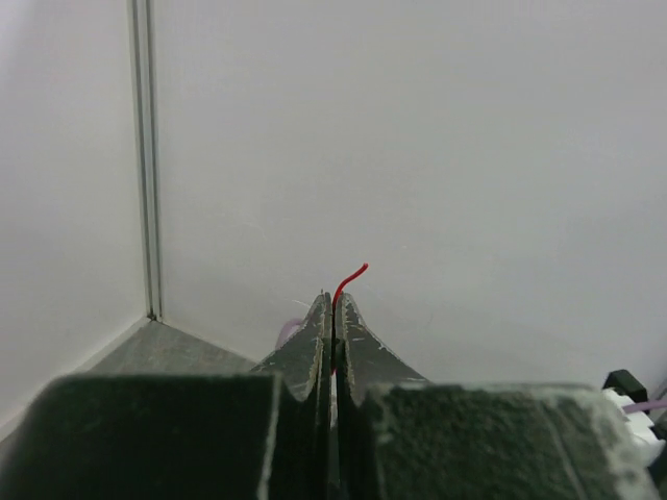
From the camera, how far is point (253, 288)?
873 mm or so.
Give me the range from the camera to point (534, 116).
About 575 mm from the camera.
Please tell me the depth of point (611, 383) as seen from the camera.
Its depth is about 430 mm.
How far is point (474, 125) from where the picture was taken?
Roughly 605 mm from the viewpoint.
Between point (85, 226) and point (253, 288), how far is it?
~332 mm
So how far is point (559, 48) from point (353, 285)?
The distance is about 497 mm.
